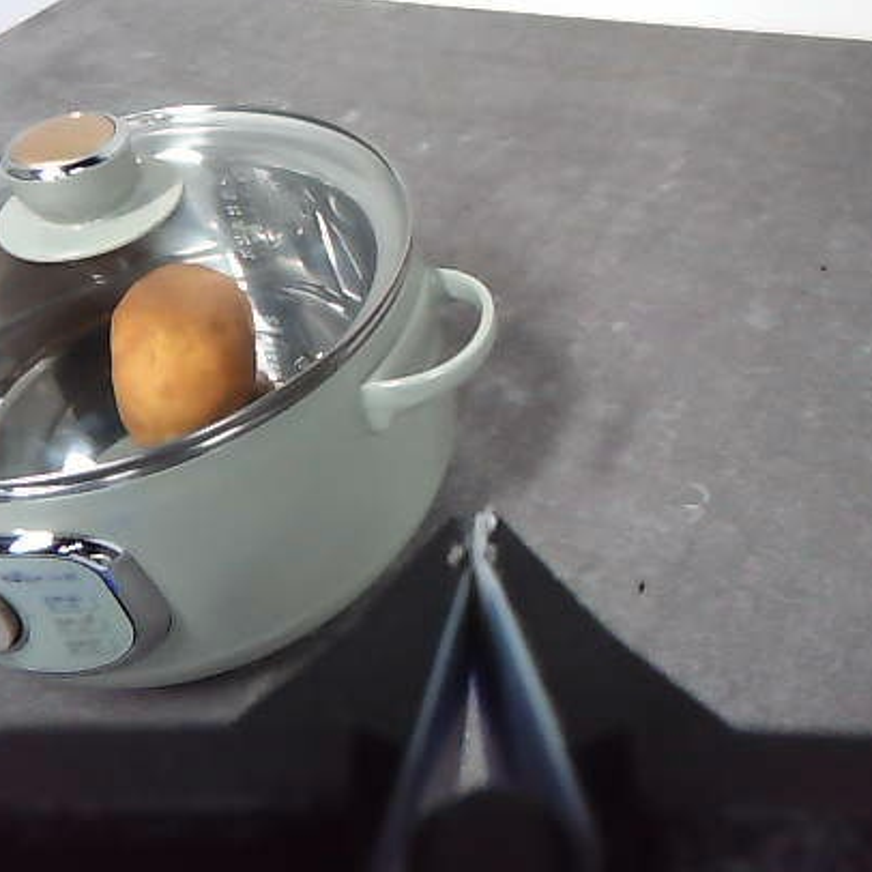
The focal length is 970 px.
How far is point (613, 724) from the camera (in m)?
0.078
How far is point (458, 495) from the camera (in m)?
0.459
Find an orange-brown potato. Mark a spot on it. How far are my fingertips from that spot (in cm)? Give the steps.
Where the fingertips would meet: pixel (473, 540), depth ≈ 13.4 cm
Orange-brown potato: pixel (181, 353), depth ≈ 39.6 cm
Forward = object depth − fingertip depth = 39.6 − 13.4 = 26.2 cm
Right of the fingertips ≈ -12.0 cm
Down from the fingertips ≈ -2.6 cm
Total distance = √(forward² + right² + down²) = √(26.2² + (-12.0)² + (-2.6)²) = 28.9 cm
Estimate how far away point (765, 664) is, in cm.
37.8
